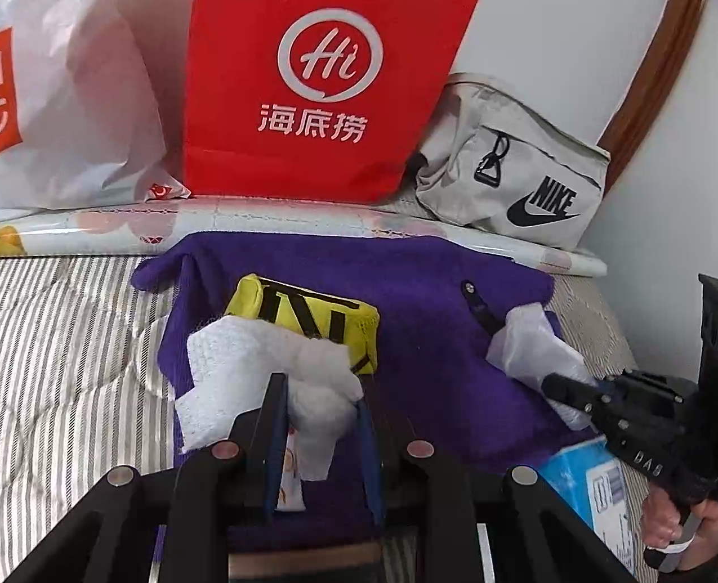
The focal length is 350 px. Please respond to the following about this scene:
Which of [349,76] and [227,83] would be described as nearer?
[227,83]

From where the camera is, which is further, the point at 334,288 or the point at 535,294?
the point at 535,294

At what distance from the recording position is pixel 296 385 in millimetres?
111

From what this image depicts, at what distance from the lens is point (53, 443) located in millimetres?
135

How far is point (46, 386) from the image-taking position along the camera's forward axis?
0.152 m

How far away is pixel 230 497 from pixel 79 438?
17.3cm

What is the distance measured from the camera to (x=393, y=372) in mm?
252

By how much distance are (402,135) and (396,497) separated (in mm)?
316

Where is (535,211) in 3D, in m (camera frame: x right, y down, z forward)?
(0.222, -0.098, 0.385)

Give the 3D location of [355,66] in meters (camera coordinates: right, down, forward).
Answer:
(0.002, -0.184, 0.241)

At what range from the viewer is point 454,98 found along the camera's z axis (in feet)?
1.065

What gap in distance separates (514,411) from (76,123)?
16.08 inches

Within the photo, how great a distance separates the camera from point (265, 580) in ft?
0.326

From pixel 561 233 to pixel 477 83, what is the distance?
0.779 ft

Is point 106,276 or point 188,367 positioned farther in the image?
point 106,276

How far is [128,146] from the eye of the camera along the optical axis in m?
0.212

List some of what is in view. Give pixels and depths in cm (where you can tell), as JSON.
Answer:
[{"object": "yellow pouch", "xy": [310, 314], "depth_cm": 23.7}, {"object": "net", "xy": [535, 345]}, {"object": "white Miniso bag", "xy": [22, 92]}, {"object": "striped bed", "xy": [17, 373]}, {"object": "crumpled white foam sheet", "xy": [248, 362], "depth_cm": 11.6}, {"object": "purple cloth", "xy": [417, 300], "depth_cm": 30.6}]

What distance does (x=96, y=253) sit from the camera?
0.708 feet
